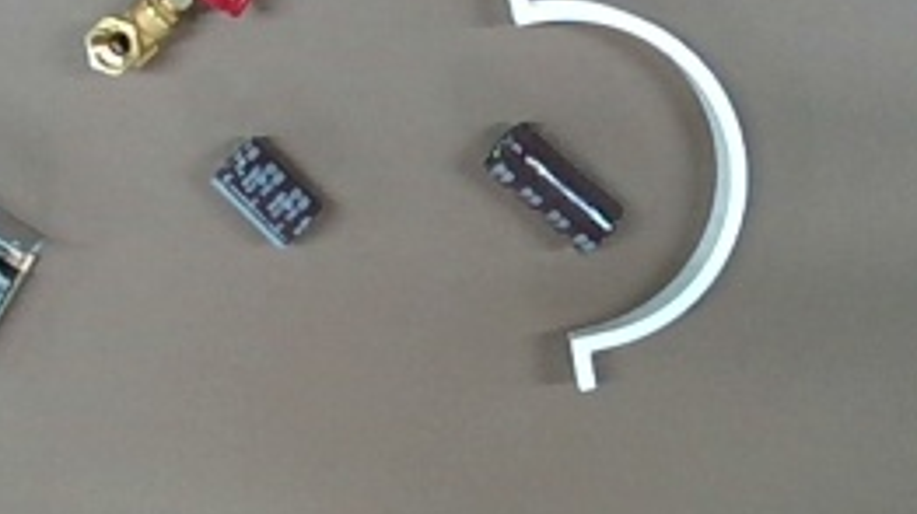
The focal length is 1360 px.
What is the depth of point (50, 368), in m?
0.665
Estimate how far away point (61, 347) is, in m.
0.664
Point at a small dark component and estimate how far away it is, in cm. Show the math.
Position in the image: (530, 166)
Edge pixels: (498, 138), (611, 232)
Apparent span = √((611 - 498)² + (232 - 138)²) = 147 px
Physical span ≈ 6.6 cm
Depth = focal length × physical span / apparent span = 1360 × 6.6 / 147 = 61.1 cm
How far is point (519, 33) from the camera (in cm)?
63.0
